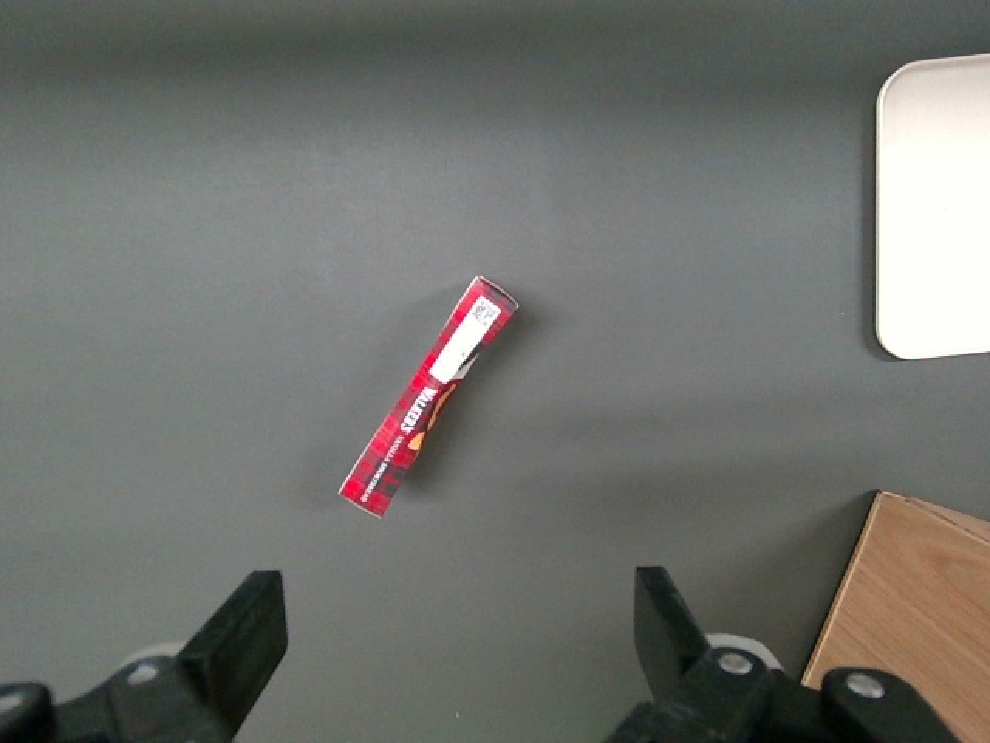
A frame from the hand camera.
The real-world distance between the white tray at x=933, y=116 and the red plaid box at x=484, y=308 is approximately 44.0 centimetres.
